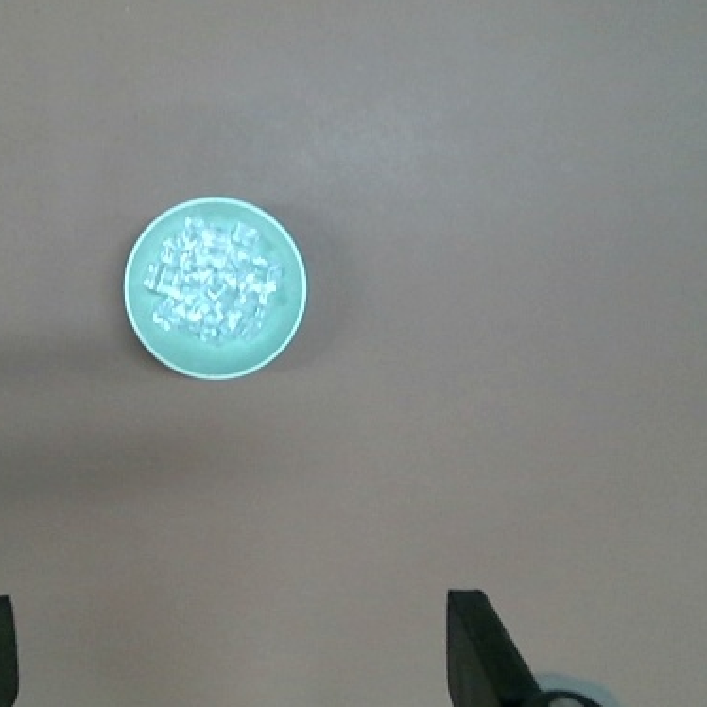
need width of the bowl
[millimeters] Just the number.
=> 137
how far away is the bowl from the camera in this shot
[millimeters] Just the number.
=> 552
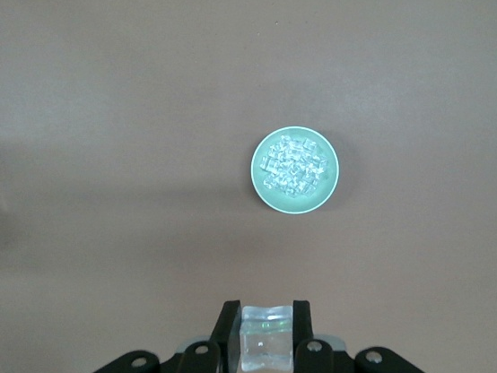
need width of the green bowl
[millimeters] Just the number.
=> 138
how far away is the green bowl from the camera in this shot
[millimeters] Just the number.
=> 549
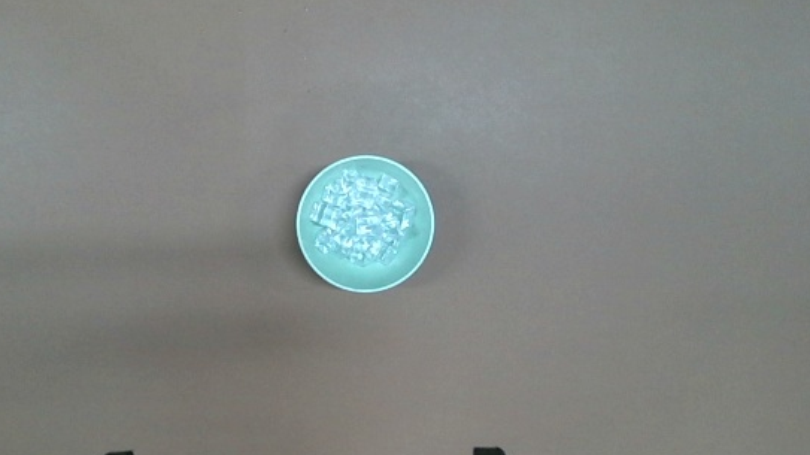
how far away is the bowl from the camera in this shot
[millimeters] Just the number.
=> 591
